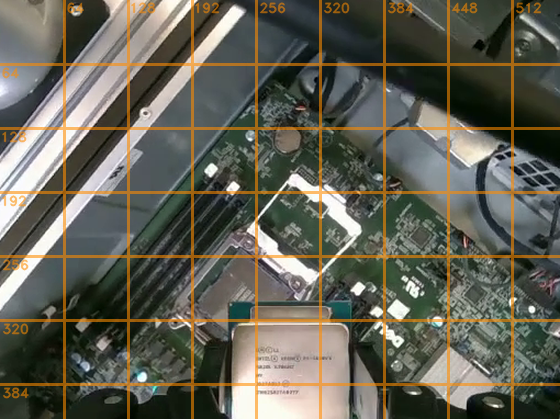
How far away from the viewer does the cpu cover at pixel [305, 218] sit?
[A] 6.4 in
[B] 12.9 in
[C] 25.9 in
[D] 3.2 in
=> B
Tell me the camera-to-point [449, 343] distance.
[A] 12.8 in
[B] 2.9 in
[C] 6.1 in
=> A
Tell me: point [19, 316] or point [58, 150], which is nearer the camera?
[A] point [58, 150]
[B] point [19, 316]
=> B
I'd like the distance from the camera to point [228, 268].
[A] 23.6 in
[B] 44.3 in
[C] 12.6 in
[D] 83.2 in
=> C
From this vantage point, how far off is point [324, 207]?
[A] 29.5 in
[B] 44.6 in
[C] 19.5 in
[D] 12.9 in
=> D
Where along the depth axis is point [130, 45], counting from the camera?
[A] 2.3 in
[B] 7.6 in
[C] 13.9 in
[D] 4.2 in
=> C
